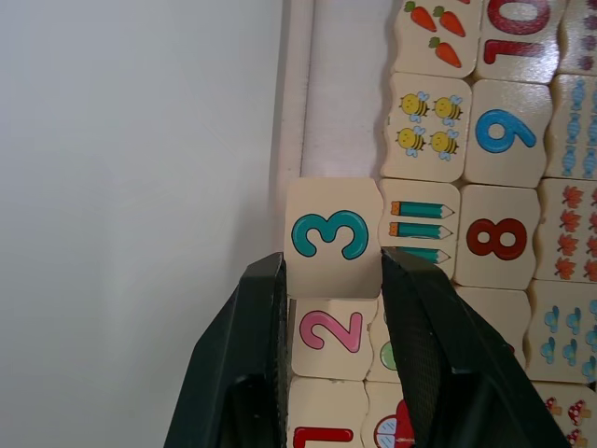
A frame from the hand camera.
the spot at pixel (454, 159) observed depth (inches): 4.9
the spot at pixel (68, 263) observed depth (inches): 5.1
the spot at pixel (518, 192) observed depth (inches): 5.0
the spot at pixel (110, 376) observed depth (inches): 5.2
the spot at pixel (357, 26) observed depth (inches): 4.9
